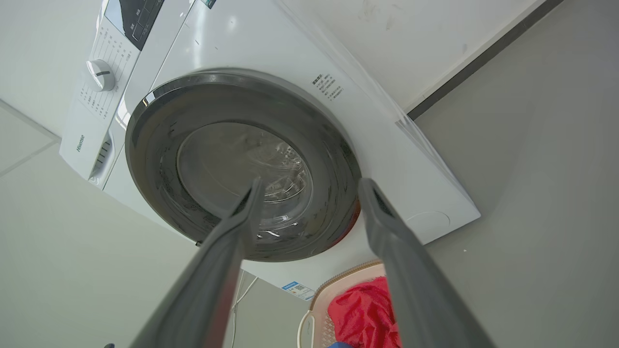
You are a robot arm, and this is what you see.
the point at (476,31) distance from lens: 0.818 meters.
farther-by the point at (282,307) vs the hisense washing machine at (387,145): 0.529 meters.
the point at (247,99) or the point at (126,134) in front: The point at (247,99).
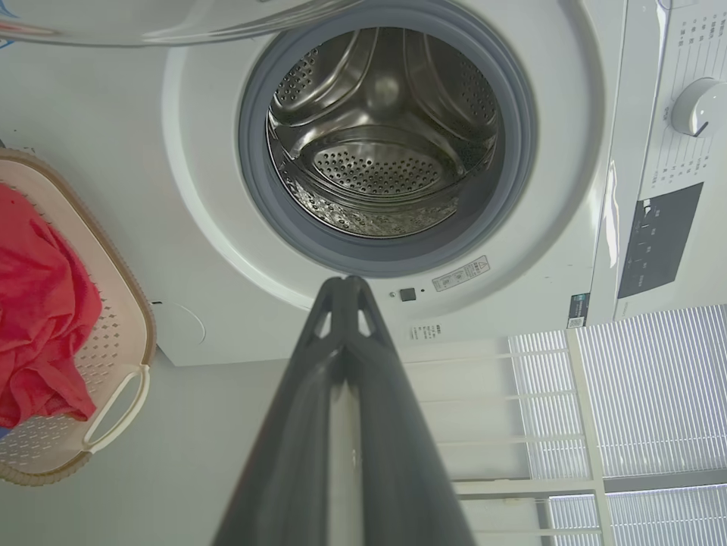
the machine at (409,174) distance from lens: 0.837 meters.
farther-by the point at (475,380) vs the point at (245,48): 1.646 meters.
the point at (33,61) or the point at (447,422) in front: The point at (33,61).
